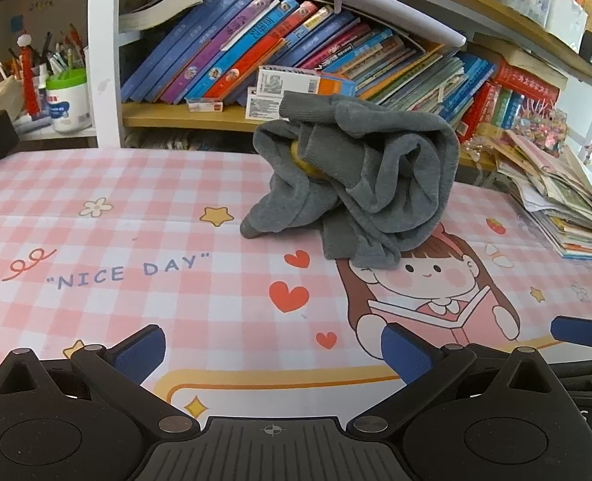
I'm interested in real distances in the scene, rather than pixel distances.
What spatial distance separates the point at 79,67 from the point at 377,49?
20.82 inches

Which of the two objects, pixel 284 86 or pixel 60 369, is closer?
pixel 60 369

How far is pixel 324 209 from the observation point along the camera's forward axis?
30.5cm

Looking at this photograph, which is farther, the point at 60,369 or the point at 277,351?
the point at 277,351

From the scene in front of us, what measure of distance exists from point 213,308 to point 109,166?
10.80 inches

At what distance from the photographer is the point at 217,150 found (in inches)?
20.66

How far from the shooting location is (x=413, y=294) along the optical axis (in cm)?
30.2

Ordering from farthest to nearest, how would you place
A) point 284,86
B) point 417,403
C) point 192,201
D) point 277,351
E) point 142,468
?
1. point 284,86
2. point 192,201
3. point 277,351
4. point 417,403
5. point 142,468

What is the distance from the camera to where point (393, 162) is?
0.884 ft

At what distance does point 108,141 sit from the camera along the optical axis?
419 mm

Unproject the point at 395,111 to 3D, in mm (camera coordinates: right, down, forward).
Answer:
(84, -107, 253)

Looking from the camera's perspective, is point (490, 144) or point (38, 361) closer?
point (38, 361)

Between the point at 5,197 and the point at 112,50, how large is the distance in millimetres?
239

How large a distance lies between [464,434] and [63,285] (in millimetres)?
296

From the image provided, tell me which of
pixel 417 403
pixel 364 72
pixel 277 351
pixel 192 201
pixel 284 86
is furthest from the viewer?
pixel 364 72

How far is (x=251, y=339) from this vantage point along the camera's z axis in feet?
0.776

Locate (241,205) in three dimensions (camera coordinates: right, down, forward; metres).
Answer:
(-0.060, -0.039, 0.363)

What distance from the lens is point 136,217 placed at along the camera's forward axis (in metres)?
0.319

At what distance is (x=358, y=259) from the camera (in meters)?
0.308

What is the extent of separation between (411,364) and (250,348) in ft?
0.476

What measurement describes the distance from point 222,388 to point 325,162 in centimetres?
19.5

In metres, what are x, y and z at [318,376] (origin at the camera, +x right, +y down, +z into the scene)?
(0.017, 0.096, 0.223)

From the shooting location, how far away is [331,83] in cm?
44.1
